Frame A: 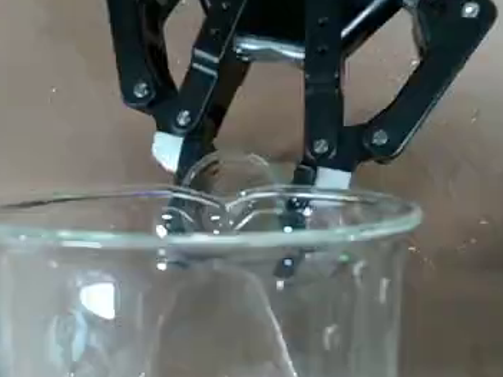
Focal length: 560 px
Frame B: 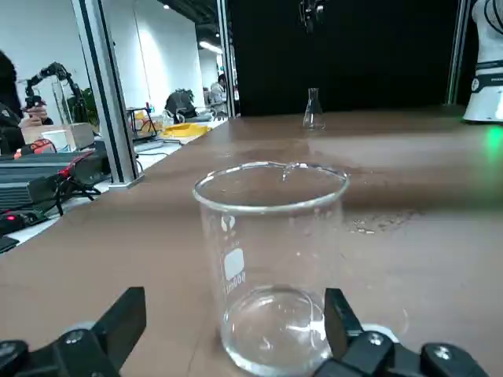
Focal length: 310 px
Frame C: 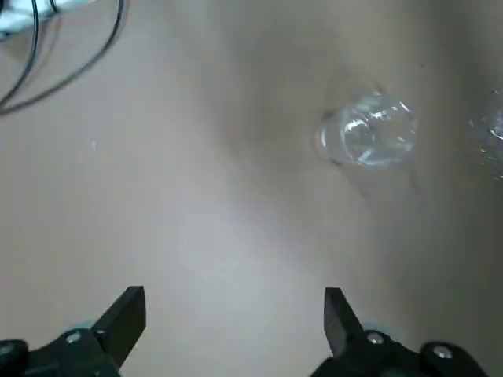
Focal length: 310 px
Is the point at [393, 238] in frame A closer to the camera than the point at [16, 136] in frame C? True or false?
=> true
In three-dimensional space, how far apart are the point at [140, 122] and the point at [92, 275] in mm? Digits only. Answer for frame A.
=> 183
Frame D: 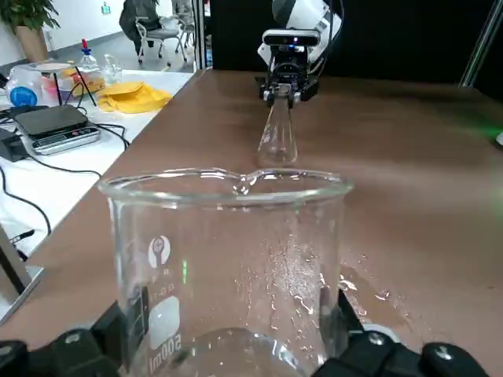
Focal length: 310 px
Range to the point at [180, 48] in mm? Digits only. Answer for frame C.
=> 469
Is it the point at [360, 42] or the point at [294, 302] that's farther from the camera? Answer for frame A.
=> point at [294, 302]
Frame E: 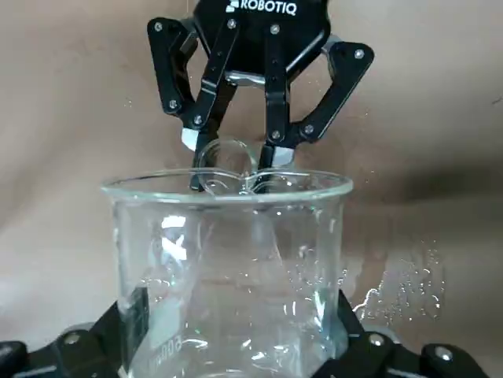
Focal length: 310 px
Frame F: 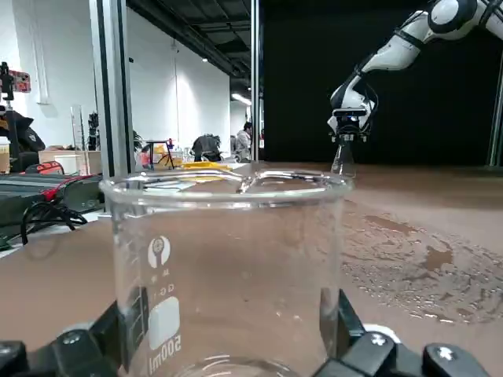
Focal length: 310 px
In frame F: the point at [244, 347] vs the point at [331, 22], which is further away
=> point at [331, 22]
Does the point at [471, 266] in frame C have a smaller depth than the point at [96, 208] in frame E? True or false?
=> false
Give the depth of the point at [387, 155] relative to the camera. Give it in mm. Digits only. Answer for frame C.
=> 504
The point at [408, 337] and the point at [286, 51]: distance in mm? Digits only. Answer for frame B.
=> 1633
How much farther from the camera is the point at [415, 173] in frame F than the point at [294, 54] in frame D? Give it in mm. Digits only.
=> 522
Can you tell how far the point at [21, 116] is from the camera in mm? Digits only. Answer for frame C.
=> 470
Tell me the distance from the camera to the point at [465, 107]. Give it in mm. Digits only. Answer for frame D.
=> 1074
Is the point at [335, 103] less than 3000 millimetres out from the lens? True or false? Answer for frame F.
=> true
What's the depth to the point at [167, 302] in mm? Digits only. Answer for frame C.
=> 517
